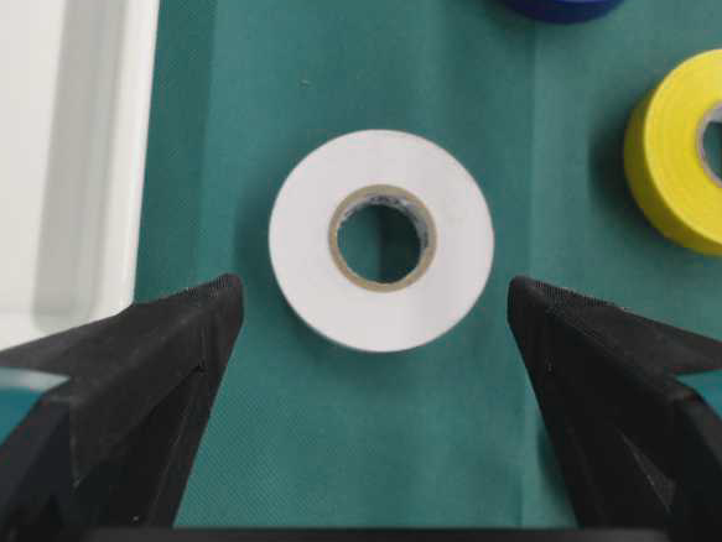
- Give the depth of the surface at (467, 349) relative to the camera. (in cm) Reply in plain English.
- Depth: 28.2 centimeters.
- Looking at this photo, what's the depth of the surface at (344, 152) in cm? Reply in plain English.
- About 26.9 centimeters from the camera.
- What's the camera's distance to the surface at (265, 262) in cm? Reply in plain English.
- Around 27.8 centimeters.
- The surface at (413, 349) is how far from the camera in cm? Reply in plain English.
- Maybe 28.0 centimeters.
